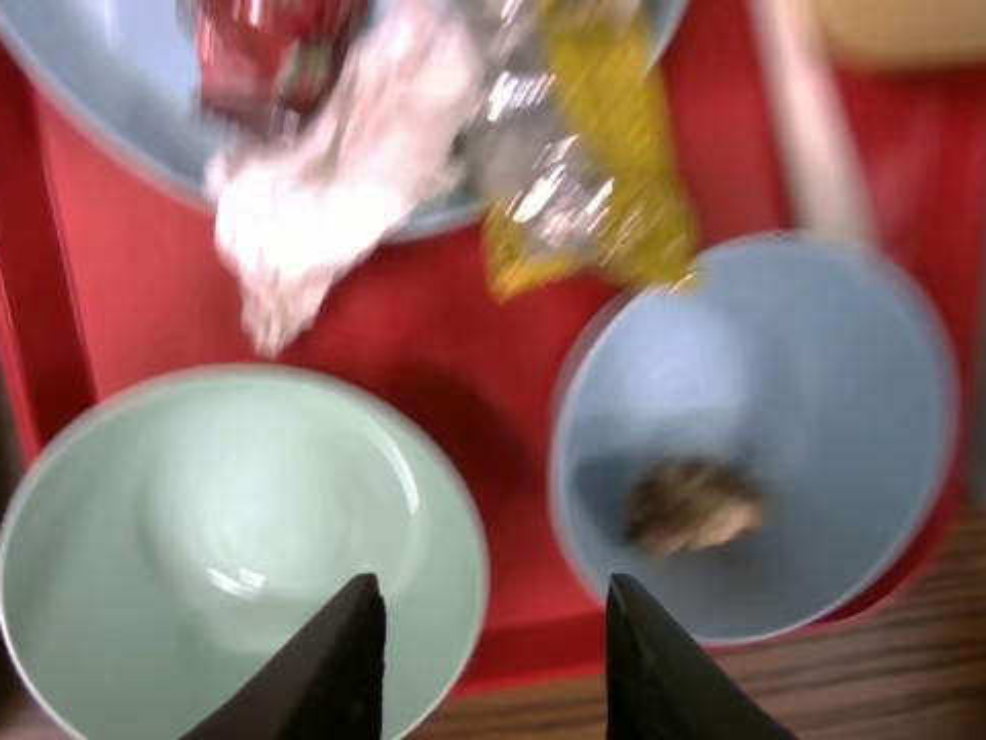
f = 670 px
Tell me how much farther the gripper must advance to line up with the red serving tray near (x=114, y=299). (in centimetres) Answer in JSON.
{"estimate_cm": 11.0}
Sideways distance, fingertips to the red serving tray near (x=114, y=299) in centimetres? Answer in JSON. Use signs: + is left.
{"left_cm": 11.0}
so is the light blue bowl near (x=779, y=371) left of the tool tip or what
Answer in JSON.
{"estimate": false}
